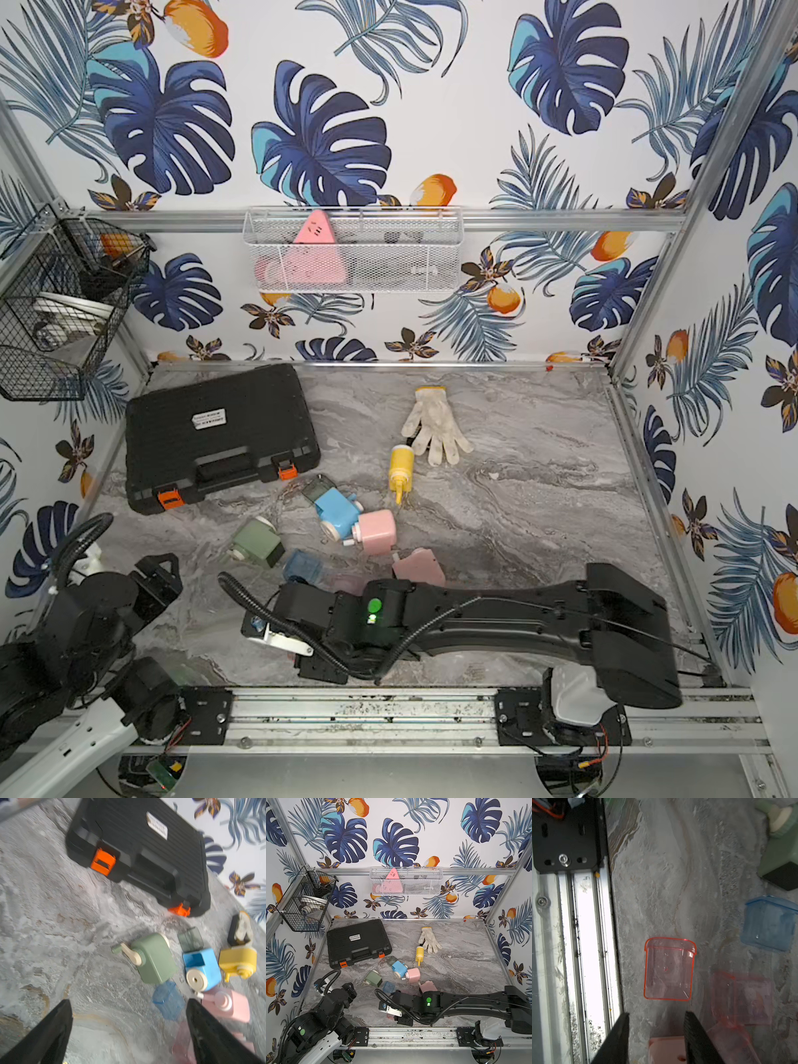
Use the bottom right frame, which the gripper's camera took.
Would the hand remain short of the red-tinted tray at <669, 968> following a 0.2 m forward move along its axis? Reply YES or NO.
NO
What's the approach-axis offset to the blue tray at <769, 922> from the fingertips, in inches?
About 4.7 in
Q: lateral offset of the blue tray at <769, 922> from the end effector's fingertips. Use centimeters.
Right 13.0 cm
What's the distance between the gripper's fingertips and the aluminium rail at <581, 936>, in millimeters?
About 140 mm
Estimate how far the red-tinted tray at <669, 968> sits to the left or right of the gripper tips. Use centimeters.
Right 1.1 cm
